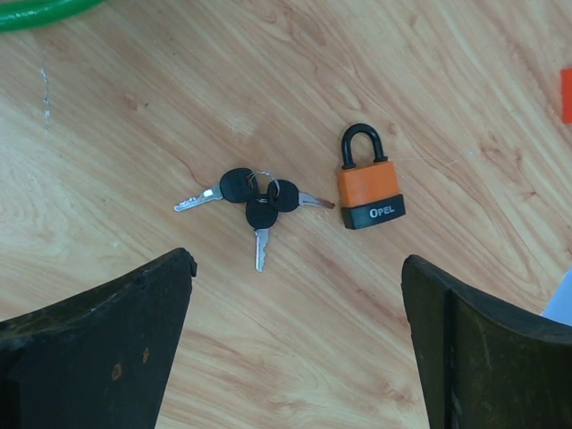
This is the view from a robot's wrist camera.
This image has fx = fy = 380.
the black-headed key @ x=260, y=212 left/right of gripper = left
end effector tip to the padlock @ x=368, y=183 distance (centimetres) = 13.7
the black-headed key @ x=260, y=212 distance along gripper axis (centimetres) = 8.4
